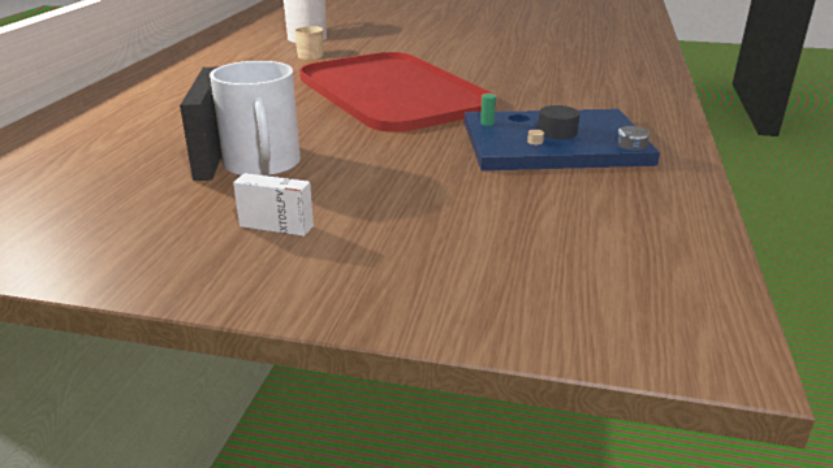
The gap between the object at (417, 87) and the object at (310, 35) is 6.4 centimetres.
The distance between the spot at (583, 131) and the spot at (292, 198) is 39.2 centimetres.
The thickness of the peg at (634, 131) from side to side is 3.4 centimetres.
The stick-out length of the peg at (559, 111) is 2.6 centimetres.
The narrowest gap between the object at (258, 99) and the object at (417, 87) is 11.6 centimetres.
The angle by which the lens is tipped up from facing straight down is 60 deg.
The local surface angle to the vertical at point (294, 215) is 0 deg.
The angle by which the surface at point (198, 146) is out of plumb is 0 deg.
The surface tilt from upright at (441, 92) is 90 deg.
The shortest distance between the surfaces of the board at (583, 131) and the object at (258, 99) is 20.8 centimetres.
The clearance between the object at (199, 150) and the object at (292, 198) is 10.4 centimetres.
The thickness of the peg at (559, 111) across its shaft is 4.8 centimetres.
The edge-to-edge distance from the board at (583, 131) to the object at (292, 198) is 21.8 centimetres.
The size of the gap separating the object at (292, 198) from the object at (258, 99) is 6.5 centimetres.
